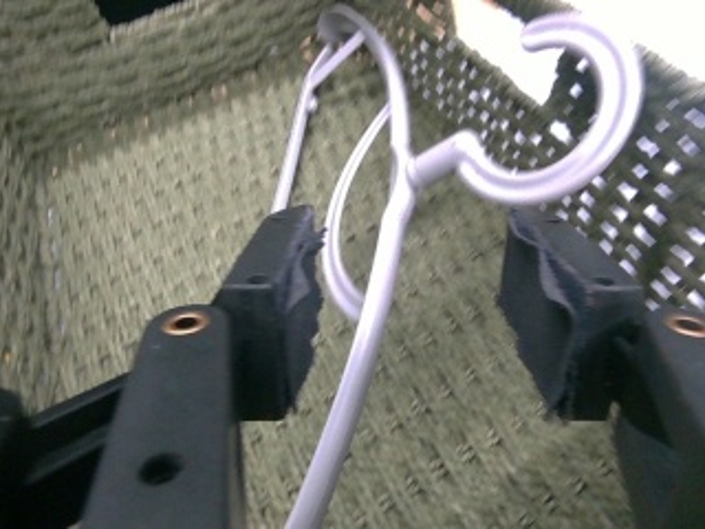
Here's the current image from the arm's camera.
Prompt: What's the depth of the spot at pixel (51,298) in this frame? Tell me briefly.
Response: Maybe 27.9 centimeters.

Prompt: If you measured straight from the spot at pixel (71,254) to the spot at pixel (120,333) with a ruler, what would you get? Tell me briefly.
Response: I'd say 7.2 centimeters.

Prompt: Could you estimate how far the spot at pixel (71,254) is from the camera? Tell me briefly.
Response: It's roughly 29.5 centimeters from the lens.

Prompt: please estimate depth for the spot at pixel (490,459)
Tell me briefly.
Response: 20.1 centimeters from the camera.

